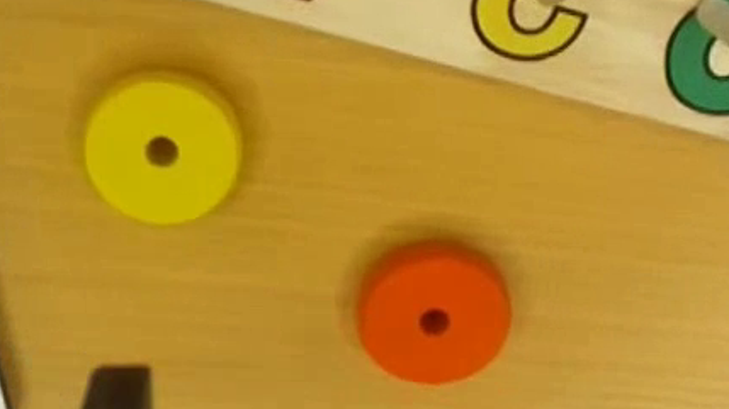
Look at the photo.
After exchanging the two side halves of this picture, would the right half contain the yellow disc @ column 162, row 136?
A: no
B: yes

B

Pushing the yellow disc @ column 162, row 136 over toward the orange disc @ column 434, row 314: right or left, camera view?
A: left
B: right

B

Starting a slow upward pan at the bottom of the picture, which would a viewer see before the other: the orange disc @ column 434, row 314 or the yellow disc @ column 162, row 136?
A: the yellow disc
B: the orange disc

B

